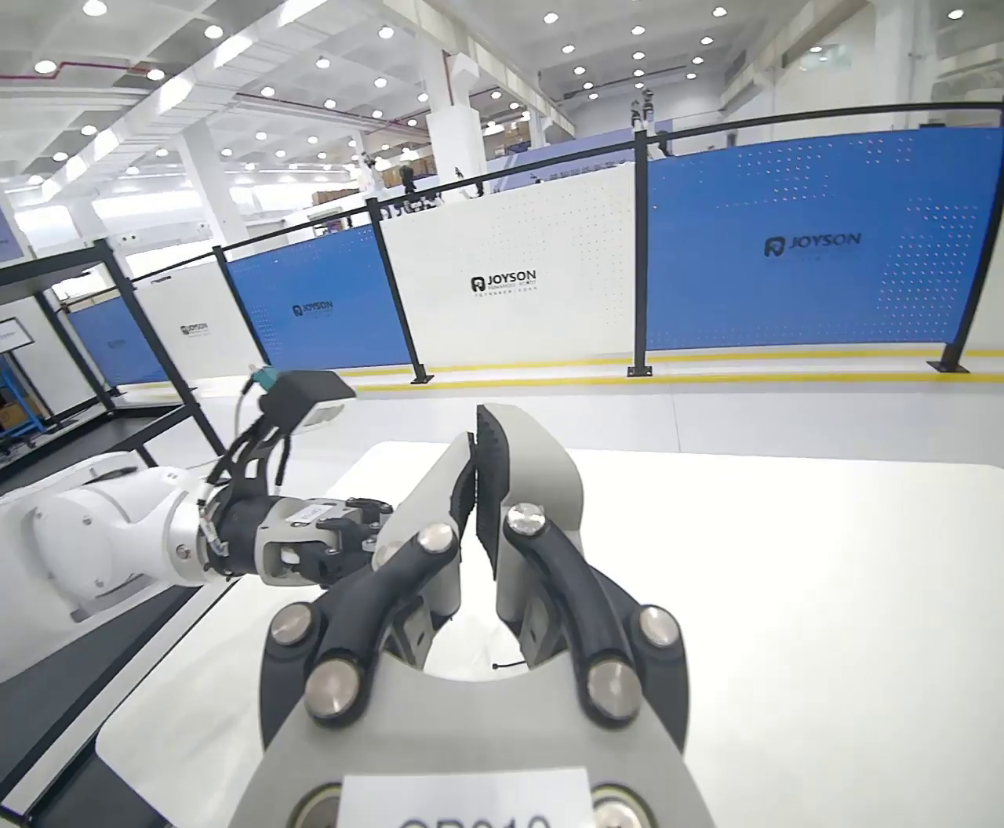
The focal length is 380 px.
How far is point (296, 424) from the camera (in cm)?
25.3
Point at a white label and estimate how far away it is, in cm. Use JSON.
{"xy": [469, 796], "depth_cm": 4.8}
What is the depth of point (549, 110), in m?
5.343
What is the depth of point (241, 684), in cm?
38.8
